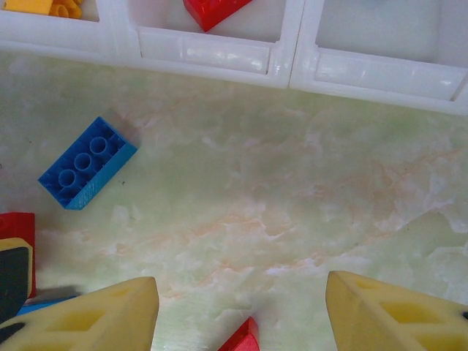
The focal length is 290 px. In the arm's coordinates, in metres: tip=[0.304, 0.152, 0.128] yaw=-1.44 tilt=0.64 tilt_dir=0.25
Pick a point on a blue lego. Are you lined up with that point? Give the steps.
Blue lego: at (99, 151)
Where the gripper would land, going straight down: (255, 258)
Offset right in the image: about -0.111 m
Offset up in the image: about 0.080 m
Image right, in the arm's axes = (cos(yaw), sin(yaw)) = (cos(-1.44), sin(-1.44)) = (0.130, -0.991)
Image up, in the arm's axes = (-sin(yaw), cos(yaw)) = (0.991, 0.130)
Move = offset right * image right + offset up * image up = -0.111 * (0.130, -0.991) + 0.080 * (0.991, 0.130) = (0.065, 0.120) m
Goal = tip + move = (0.304, 0.152) + (0.065, 0.120) = (0.369, 0.272) m
Length of the move = sqrt(0.065^2 + 0.120^2) = 0.136 m
Lined up (within 0.02 m)? 0.136 >= 0.02, so no
